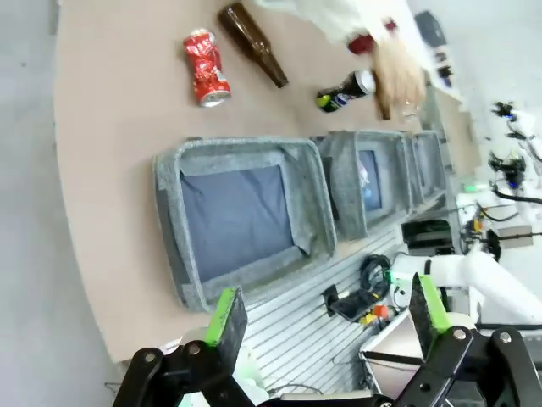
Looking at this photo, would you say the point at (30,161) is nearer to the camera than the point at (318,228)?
no
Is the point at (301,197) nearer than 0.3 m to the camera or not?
no
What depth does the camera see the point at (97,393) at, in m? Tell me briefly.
About 0.952 m from the camera.
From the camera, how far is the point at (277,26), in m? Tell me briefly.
Estimated at 0.614 m.
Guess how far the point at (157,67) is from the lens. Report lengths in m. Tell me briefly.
0.425 m, roughly.
